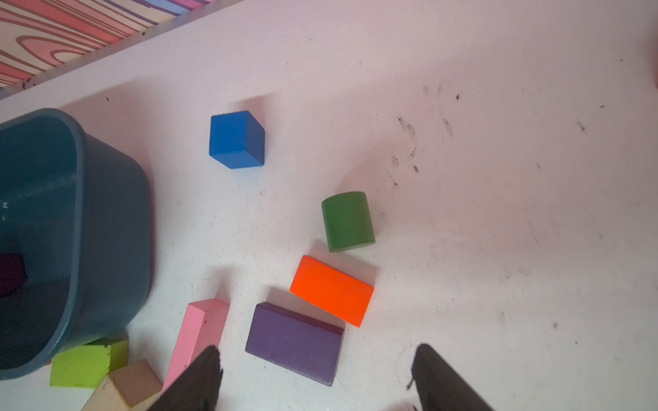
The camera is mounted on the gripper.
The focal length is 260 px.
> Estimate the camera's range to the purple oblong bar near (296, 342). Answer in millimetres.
163 millimeters.
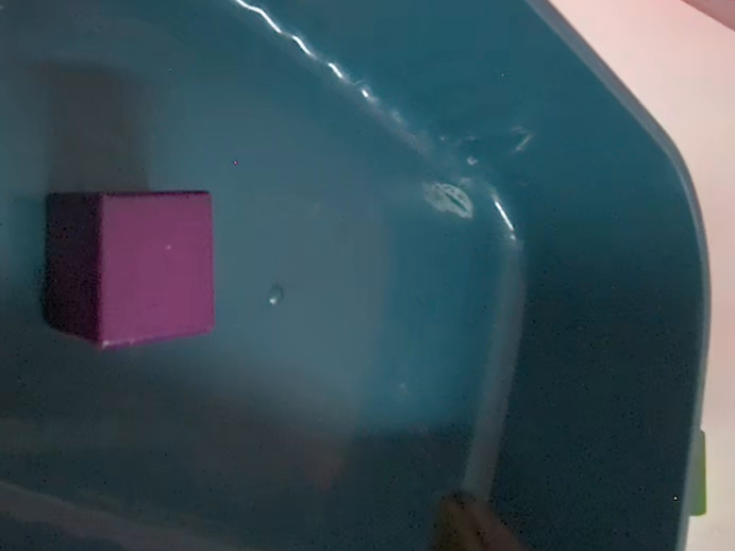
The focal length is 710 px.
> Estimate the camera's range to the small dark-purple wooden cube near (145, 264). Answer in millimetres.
148 millimeters.
